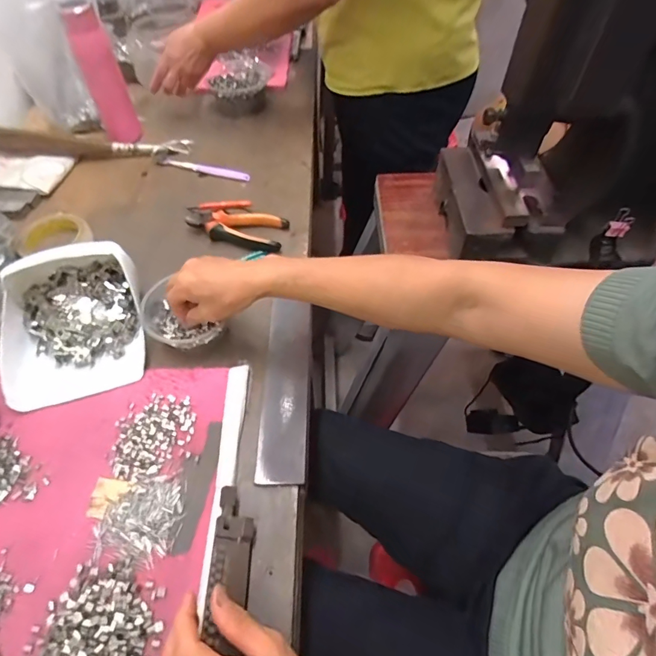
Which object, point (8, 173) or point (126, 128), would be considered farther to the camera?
point (126, 128)

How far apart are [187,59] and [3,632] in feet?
2.730

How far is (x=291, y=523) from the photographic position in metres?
0.405

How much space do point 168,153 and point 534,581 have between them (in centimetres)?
79.7

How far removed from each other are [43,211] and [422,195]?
0.631m

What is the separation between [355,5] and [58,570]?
0.813 metres

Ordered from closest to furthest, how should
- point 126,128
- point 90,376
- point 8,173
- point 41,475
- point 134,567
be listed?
1. point 134,567
2. point 41,475
3. point 90,376
4. point 8,173
5. point 126,128

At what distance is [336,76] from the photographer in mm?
791

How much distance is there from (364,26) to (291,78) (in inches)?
10.66

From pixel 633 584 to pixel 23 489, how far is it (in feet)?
1.626

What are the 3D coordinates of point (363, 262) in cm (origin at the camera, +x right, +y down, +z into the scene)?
(3.5, -6.6, 42.5)

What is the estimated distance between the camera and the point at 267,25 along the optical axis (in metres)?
0.651

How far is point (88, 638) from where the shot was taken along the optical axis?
0.335 m

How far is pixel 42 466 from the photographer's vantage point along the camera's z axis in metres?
0.418

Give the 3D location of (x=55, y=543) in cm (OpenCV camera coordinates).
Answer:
(-24.5, 19.3, 38.0)

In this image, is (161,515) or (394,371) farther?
(394,371)

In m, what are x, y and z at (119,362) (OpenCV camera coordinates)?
(-0.244, 0.040, 0.489)

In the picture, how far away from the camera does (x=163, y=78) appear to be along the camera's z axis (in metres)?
0.769

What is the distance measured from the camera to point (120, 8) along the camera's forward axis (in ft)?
3.430

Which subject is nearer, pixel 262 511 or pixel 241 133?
pixel 262 511

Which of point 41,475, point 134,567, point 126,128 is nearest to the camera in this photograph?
point 134,567

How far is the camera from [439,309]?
1.353 ft

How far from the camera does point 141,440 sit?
0.431m
